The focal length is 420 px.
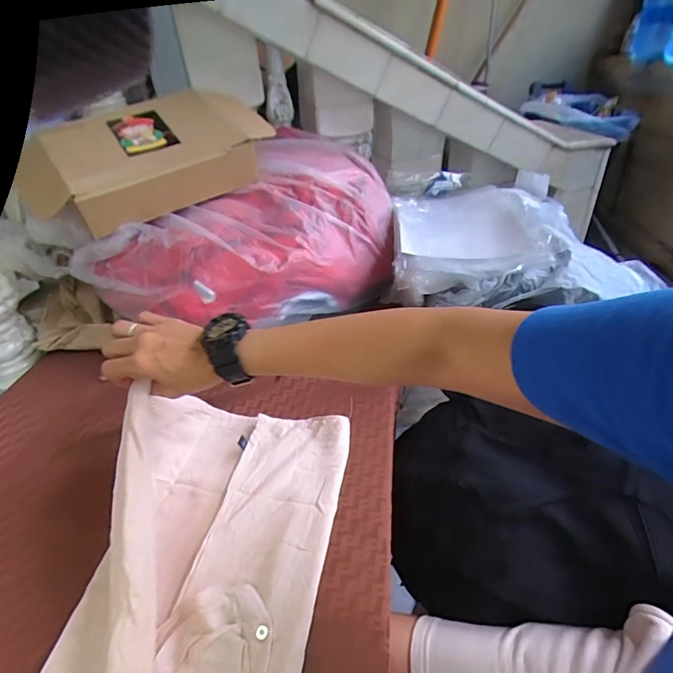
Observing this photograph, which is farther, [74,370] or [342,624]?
[74,370]

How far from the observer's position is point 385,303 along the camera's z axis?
792 mm

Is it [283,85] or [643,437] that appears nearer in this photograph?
[643,437]

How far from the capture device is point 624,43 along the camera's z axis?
202.5 centimetres

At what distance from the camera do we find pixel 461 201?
33.85 inches

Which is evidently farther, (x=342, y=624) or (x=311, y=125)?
(x=311, y=125)

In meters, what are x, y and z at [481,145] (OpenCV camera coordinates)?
(0.329, -0.435, 0.944)

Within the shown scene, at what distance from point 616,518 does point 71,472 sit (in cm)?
68.2

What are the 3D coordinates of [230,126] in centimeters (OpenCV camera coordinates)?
(-16.9, -33.5, 66.4)

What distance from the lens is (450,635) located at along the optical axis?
47.9 cm

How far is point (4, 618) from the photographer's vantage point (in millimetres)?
423

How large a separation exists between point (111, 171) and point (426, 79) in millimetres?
656

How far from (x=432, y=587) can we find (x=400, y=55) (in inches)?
35.91

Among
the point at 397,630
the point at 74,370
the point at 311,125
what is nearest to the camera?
the point at 397,630

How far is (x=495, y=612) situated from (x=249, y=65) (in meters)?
0.93

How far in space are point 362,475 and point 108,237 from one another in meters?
0.49

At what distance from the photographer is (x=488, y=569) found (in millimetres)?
487

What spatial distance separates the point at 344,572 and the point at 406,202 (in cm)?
69.5

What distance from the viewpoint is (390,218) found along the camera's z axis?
791mm

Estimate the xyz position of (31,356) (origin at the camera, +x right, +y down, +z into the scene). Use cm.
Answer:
(-53.7, 3.6, 73.2)

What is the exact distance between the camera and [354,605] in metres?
0.42

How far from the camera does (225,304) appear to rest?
1.929 ft

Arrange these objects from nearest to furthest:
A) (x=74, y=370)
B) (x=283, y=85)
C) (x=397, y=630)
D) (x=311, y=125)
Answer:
(x=397, y=630) < (x=74, y=370) < (x=311, y=125) < (x=283, y=85)
